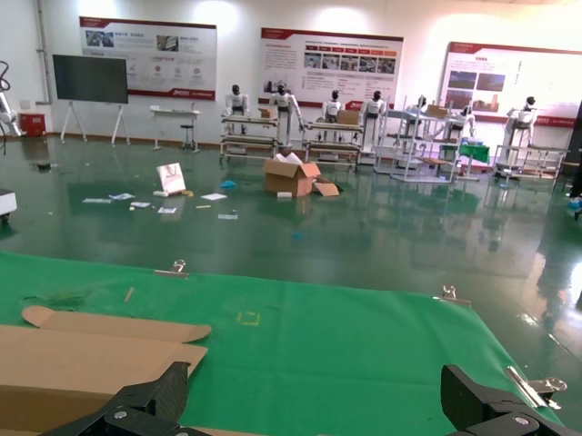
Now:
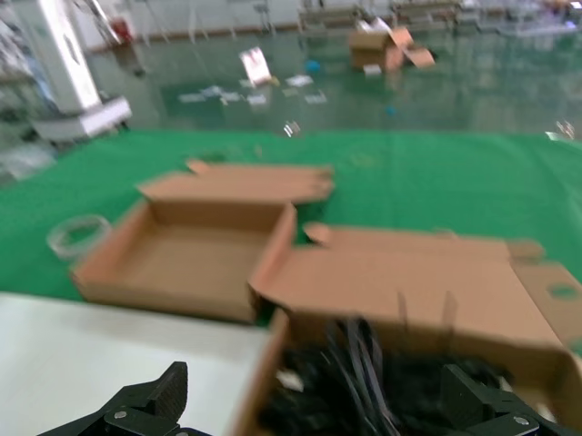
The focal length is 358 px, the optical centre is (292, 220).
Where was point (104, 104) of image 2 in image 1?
out of view
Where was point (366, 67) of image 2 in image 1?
[278, 192]
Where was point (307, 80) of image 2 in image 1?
[222, 197]
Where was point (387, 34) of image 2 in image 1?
[299, 166]
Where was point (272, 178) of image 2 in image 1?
[132, 339]
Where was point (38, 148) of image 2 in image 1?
out of view
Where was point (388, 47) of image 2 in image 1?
[299, 176]
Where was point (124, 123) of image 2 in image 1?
[5, 221]
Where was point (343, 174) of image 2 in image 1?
[222, 336]
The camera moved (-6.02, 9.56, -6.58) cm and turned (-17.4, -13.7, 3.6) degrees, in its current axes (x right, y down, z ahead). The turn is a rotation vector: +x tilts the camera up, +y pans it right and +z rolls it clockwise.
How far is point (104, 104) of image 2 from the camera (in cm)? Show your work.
Match in image 1: out of view, so can't triangulate
Estimated depth ≈ 307.0 cm
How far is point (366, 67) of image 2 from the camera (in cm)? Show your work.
Match in image 1: (278, 192)
Lens distortion: small
Corrected for the turn = (278, 192) rotated by (17.4, 13.7, -3.6) degrees = (362, 72)
Disparity in y = 72 − 67 = 5 px, too small to triangulate
Estimated depth ≈ 420.8 cm
